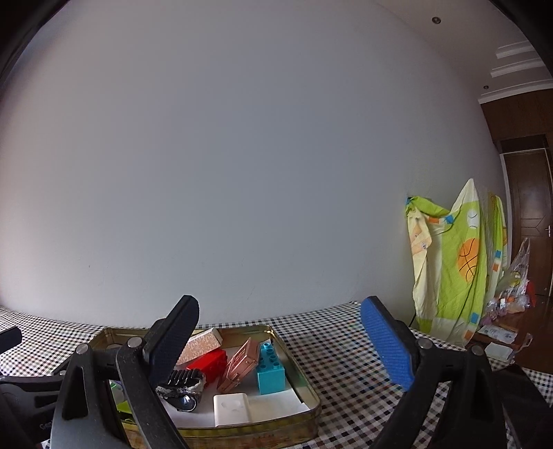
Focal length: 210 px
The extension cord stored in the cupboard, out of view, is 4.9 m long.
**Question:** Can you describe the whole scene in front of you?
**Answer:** I'm looking across a table with a black and white checked cloth, where a gold tray holds several small items, including a teal block and a white block. Behind it is a plain pale wall, with a bright green patterned cloth hanging on the right. A dark brown door stands further back at the right edge.

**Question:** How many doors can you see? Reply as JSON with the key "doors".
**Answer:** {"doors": 1}

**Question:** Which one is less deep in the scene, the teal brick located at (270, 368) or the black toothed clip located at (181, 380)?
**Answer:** the black toothed clip

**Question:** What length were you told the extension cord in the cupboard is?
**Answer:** The extension cord is 4.9 m long.

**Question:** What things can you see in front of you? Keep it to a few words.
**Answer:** Gold tray, small blocks, checked cloth, green cloth, door.

